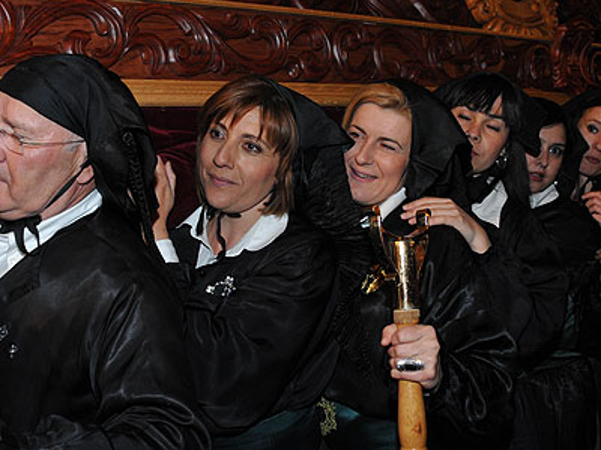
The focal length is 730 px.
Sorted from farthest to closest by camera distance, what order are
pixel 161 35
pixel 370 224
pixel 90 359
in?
pixel 161 35 > pixel 370 224 > pixel 90 359

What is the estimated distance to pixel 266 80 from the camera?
8.16 feet

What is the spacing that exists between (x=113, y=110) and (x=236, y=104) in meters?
0.69

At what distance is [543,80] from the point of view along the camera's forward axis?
14.5 ft

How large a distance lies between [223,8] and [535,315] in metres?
1.76

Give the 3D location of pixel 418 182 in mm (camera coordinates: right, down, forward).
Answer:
(416, -154, 2642)

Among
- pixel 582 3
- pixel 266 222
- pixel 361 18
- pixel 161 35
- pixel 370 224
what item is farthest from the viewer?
pixel 582 3

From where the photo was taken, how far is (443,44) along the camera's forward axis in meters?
3.89

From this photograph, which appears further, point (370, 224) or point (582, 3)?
point (582, 3)

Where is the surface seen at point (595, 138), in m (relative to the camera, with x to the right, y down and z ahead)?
(1.50, -0.44, 3.86)

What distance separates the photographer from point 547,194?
364 centimetres

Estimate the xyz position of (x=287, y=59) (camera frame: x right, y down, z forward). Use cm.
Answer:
(-6, -74, 325)

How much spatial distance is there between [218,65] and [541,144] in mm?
1597

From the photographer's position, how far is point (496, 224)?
3.18 meters

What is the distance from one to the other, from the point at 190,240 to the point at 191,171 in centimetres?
38

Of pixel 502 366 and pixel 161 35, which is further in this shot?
pixel 161 35

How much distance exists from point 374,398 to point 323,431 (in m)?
0.28

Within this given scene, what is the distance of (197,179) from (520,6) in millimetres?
2655

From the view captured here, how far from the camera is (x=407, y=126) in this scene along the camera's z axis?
263 cm

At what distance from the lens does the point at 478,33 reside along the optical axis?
13.3 feet

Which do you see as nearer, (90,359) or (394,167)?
(90,359)

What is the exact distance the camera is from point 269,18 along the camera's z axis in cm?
318

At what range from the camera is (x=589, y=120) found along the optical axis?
153 inches
